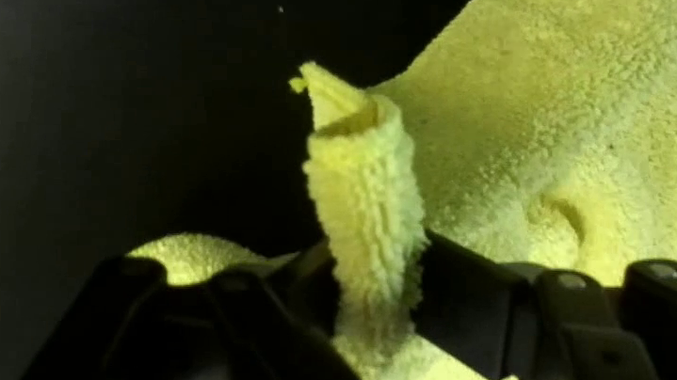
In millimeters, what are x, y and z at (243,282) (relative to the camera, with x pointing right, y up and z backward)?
(-17, -16, -122)

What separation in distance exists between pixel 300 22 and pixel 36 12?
9.0 cm

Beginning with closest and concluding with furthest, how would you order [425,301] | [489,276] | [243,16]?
[489,276] < [425,301] < [243,16]

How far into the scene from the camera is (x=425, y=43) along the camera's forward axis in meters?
0.250

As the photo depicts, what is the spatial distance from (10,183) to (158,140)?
60 millimetres

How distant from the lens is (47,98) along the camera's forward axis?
9.29 inches

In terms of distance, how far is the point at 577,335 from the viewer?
0.108 m

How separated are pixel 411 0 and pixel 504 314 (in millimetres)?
146

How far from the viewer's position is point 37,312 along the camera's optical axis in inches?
11.24

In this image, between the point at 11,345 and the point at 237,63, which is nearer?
the point at 237,63

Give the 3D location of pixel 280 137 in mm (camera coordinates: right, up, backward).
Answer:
(-22, 20, -260)

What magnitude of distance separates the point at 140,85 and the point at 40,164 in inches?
2.00

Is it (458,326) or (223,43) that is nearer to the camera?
(458,326)

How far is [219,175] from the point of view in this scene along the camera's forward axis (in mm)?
265

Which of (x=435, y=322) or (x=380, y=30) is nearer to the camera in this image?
(x=435, y=322)

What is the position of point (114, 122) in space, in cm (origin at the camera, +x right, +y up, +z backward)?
(-8.2, 2.5, -24.5)

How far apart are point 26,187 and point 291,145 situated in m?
0.103

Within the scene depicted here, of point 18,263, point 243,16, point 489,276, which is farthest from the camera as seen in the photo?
point 18,263

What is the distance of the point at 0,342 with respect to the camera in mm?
291

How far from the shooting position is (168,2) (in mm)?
225

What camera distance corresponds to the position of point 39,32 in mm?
223

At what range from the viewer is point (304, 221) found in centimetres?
28.3

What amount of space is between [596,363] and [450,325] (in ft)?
0.126
